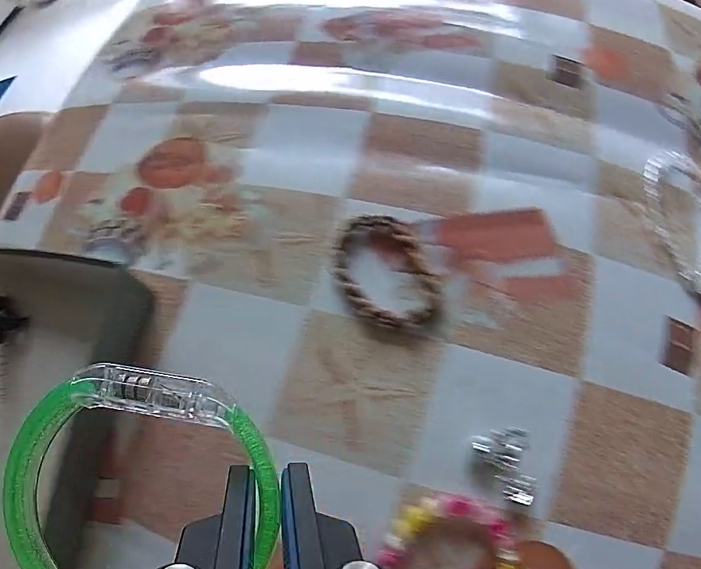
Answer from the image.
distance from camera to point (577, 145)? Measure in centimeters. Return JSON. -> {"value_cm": 25.5}
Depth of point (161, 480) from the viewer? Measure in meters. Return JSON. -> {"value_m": 0.209}
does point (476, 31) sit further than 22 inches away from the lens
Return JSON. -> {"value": false}
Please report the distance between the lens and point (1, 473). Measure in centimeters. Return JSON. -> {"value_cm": 21.5}
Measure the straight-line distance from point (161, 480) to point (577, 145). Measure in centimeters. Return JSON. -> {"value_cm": 28.8}
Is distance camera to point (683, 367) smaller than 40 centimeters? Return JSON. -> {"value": true}
